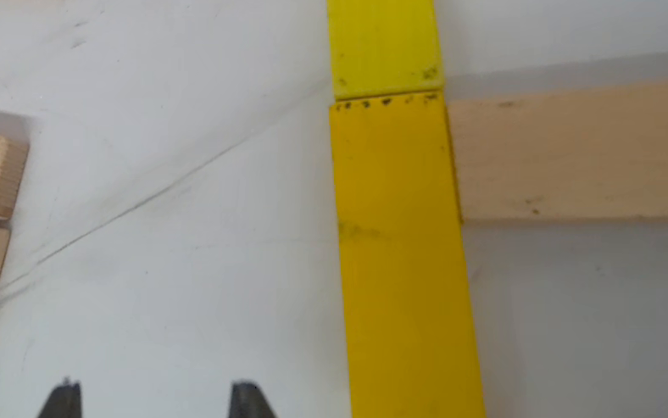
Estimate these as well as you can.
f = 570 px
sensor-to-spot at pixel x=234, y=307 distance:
0.184 metres
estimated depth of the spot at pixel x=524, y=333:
0.172 metres
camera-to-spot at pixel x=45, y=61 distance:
0.203 metres
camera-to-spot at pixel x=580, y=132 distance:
0.161 metres
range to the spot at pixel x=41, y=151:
0.200 metres
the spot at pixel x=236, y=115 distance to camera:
0.189 metres
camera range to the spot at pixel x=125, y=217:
0.192 metres
